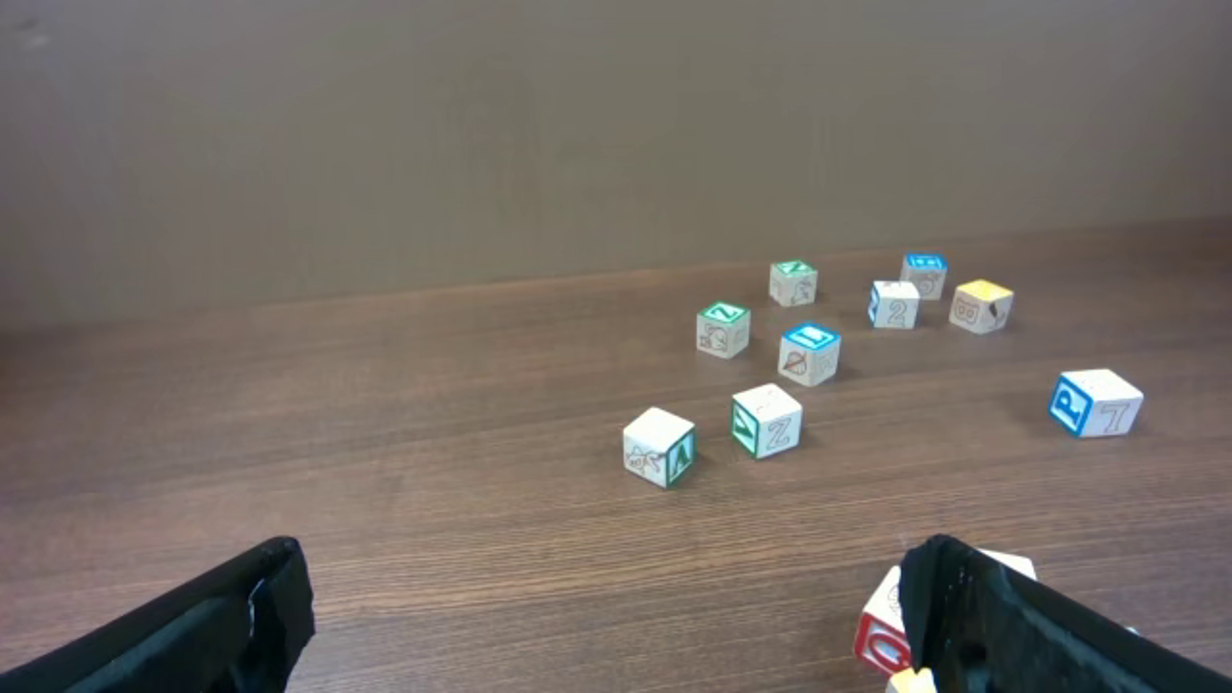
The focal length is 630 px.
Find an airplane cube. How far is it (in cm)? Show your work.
Pixel: (767, 414)
Edges: (731, 432), (801, 408)
Size in the image = sqrt((801 - 731)^2 + (432 - 408)^2) = 74 px
True size ≈ 4.4 cm
Distance from the camera = focal length * true size / size in the image = 630 * 4.4 / 74 = 37.5 cm
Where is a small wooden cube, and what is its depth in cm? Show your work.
Pixel: (982, 305)
Edges: (973, 332), (988, 282)
Size in the image = sqrt((988 - 973)^2 + (332 - 282)^2) = 52 px
True size ≈ 4.1 cm
Distance from the camera = focal length * true size / size in the image = 630 * 4.1 / 52 = 49.7 cm
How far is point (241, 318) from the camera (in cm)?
57.6
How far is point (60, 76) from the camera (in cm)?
48.8
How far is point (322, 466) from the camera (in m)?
0.384
